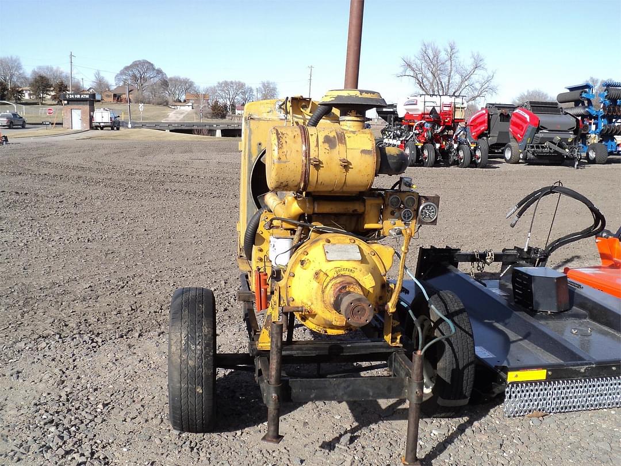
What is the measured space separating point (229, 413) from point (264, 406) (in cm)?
24

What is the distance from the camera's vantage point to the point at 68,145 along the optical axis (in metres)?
23.0

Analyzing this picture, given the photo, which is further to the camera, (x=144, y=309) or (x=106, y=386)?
(x=144, y=309)

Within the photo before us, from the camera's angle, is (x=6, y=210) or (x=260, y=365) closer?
(x=260, y=365)

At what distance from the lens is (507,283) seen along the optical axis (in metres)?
5.22

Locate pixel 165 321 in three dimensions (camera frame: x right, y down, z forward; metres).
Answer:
(-1.28, 0.79, 4.99)

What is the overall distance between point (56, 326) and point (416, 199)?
10.7 feet

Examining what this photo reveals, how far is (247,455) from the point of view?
10.4ft

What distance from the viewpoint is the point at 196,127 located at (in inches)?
1599

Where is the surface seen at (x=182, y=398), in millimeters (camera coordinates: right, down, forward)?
(-725, 940, 3188)

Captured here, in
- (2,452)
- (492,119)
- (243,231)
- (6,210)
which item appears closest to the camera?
(2,452)

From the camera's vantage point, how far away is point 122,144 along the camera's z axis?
940 inches

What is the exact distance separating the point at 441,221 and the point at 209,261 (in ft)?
14.8

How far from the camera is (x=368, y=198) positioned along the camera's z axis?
343cm

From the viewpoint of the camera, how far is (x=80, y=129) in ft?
123

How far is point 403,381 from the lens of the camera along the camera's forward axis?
308 cm

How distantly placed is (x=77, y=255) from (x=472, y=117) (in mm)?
16846

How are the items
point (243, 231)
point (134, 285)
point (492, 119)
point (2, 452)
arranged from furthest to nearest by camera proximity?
point (492, 119), point (134, 285), point (243, 231), point (2, 452)

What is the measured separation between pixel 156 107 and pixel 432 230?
76.1 m

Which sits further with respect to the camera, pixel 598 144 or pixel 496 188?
pixel 598 144

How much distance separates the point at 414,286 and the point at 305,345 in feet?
5.90

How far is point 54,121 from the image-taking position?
1703 inches

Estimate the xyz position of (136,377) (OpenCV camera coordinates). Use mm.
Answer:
(-1234, 1026, 3992)
